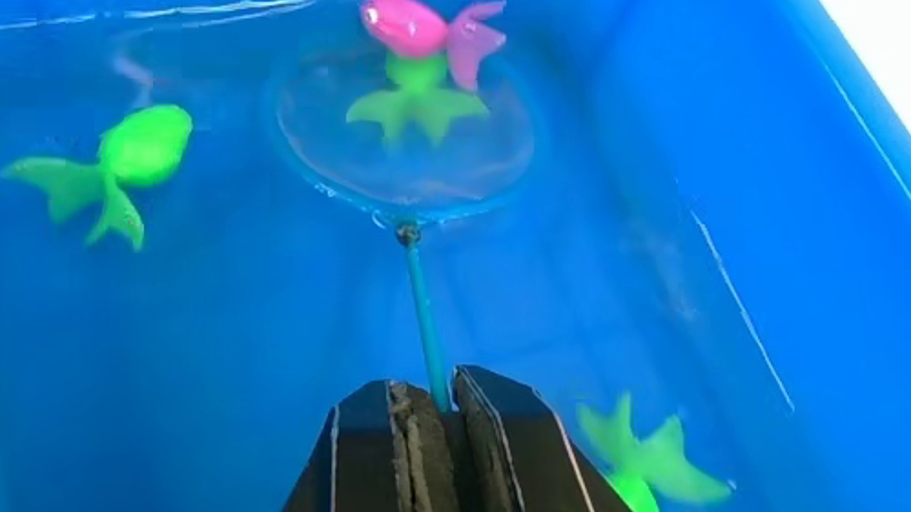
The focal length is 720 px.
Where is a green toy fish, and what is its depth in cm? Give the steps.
Location: (141, 150)
Edges: (98, 152), (138, 248)
Size in pixels = √((138 − 98)² + (248 − 152)²) = 104 px
Real size ≈ 2.5 cm
Depth = focal length × real size ÷ size in pixels = 720 × 2.5 ÷ 104 = 17.3 cm
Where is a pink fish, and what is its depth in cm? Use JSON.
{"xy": [396, 20], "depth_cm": 18.7}
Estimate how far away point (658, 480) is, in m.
0.169
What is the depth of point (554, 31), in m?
0.205
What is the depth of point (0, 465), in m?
0.143
